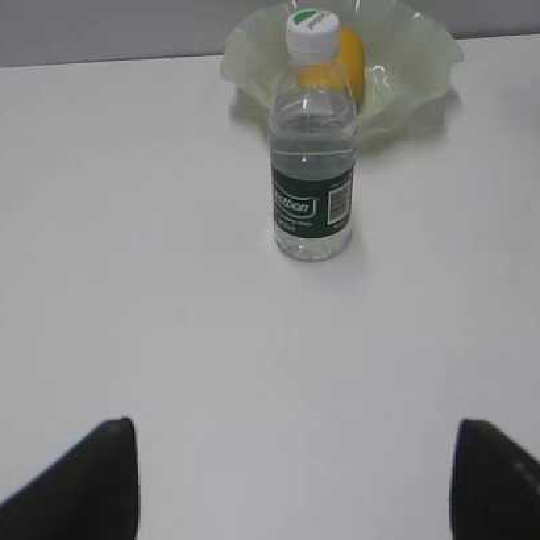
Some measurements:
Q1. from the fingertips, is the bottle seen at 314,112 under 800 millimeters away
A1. yes

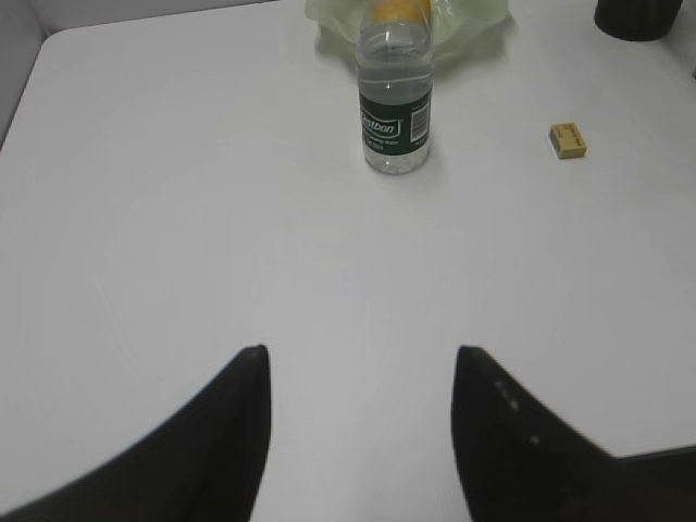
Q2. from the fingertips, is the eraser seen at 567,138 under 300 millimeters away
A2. no

